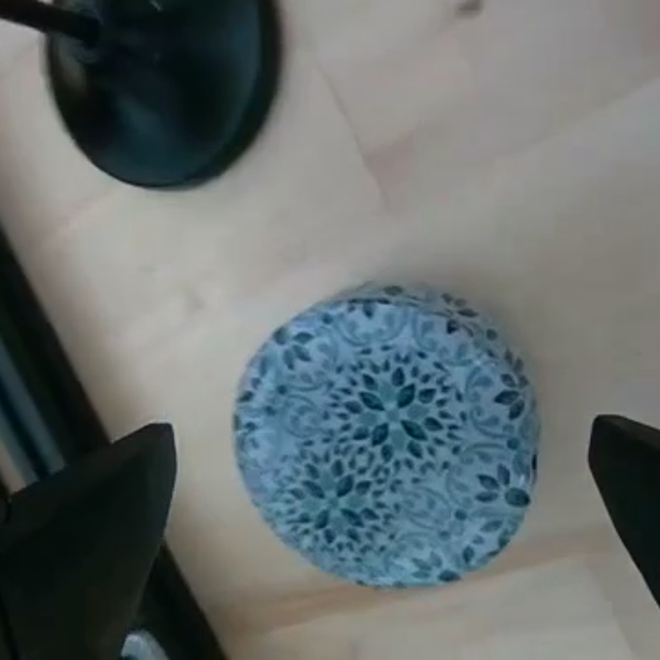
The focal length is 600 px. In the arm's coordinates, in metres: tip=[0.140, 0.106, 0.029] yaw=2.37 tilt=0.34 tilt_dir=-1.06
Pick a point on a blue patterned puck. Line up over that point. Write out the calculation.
Blue patterned puck: at (389, 431)
Going straight down, the gripper lands at: (394, 413)
Gap right in the picture ~ -0.001 m
Gap up in the picture ~ -0.004 m
Picture right, in the arm's axes = (cos(yaw), sin(yaw)) = (cos(2.37), sin(2.37)) = (-0.717, 0.697)
Picture up, in the arm's axes = (-sin(yaw), cos(yaw)) = (-0.697, -0.717)
Move = gap right * picture right + gap up * picture up = -0.001 * (-0.717, 0.697) + (-0.004) * (-0.697, -0.717) = (0.004, 0.002) m
Target = tip + move = (0.140, 0.106) + (0.004, 0.002) = (0.144, 0.108) m
Distance to move = sqrt(0.004**2 + 0.002**2) = 0.004 m
Already lined up (within 0.02 m)? 0.004 < 0.02, so yes
